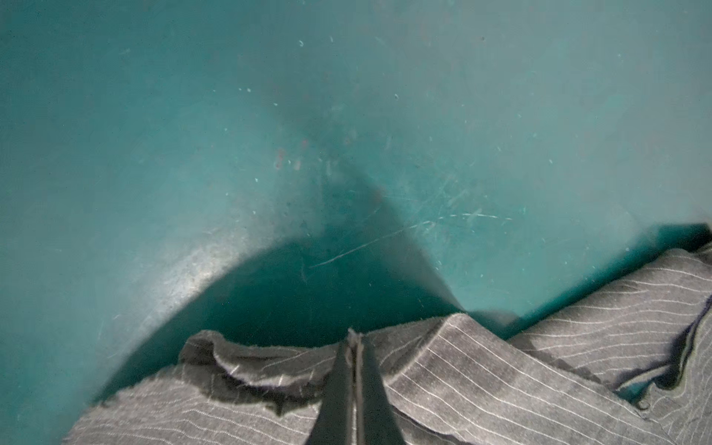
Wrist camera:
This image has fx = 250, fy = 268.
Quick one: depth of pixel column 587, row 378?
Approximately 0.193 m.
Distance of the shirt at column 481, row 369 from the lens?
Approximately 0.175 m.
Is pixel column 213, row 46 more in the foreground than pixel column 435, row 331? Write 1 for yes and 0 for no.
1
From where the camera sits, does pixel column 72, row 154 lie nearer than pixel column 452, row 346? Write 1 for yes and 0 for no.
1
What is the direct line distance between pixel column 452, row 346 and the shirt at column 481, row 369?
Approximately 0.028 m.
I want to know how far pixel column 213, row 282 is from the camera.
Approximately 0.154 m.
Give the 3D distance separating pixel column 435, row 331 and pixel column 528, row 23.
Approximately 0.185 m.
